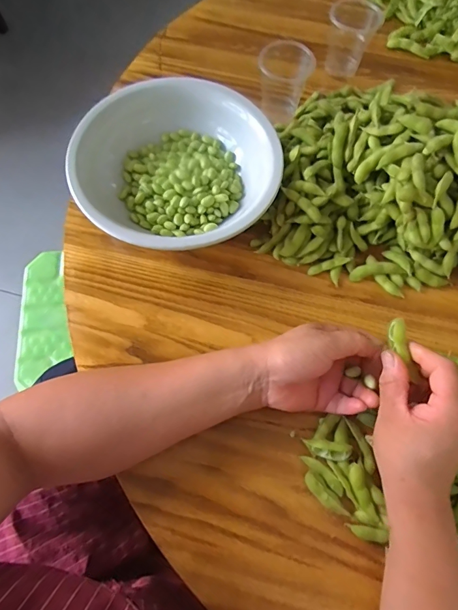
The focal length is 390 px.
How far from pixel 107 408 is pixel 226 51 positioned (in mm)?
540

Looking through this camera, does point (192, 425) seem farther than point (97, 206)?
No

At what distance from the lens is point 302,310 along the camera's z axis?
0.429m

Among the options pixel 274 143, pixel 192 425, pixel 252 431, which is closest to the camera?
pixel 192 425

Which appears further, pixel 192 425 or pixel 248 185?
pixel 248 185

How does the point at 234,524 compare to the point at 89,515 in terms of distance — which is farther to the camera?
the point at 89,515

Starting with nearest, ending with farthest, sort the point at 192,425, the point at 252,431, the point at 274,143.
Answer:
the point at 192,425 → the point at 252,431 → the point at 274,143

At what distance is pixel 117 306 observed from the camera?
1.362 feet

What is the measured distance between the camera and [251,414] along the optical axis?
38.7 cm

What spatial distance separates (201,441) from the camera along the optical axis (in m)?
0.377

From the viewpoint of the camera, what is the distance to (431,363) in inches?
12.10

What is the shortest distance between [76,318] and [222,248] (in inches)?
6.90

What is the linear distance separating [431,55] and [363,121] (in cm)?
26.7

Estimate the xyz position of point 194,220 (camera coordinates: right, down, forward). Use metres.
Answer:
(-0.038, -0.093, 0.433)

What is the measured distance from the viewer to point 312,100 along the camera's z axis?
20.81 inches

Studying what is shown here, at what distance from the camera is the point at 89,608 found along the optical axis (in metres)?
0.238

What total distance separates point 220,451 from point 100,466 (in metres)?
0.109

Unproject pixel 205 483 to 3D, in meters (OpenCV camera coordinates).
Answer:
(-0.022, 0.164, 0.360)

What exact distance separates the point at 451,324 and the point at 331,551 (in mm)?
258

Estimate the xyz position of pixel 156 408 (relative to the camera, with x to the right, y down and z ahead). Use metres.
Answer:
(-0.060, 0.086, 0.324)

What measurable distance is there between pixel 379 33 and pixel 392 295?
445 millimetres

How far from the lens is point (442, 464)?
28.4 centimetres

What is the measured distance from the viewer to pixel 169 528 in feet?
1.138
